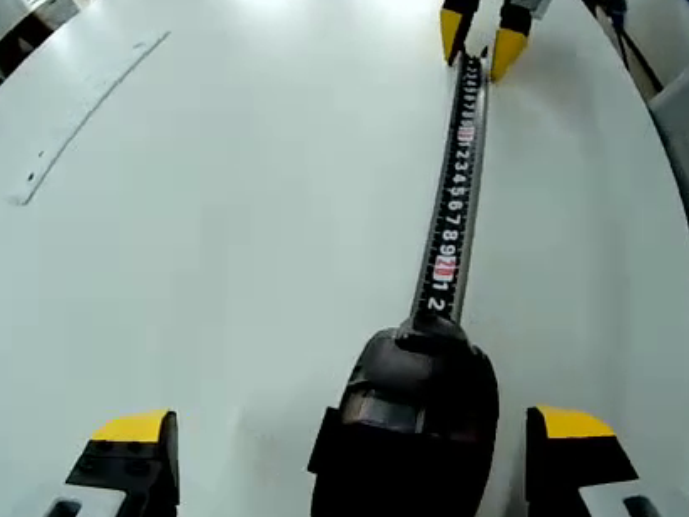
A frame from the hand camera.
The blade near (452, 202) to point (409, 217), how far? (in millimeters)
Answer:
27 mm
Could you estimate how far the case near (405, 445) is from the camera? (in millimeters)
Answer:
70 mm
What is the depth value of the blade near (452, 202)? (in millimeters)
Answer:
195 mm
From where this photo was taken, how far away is point (219, 259)? (in millimeters)
Answer:
198 mm
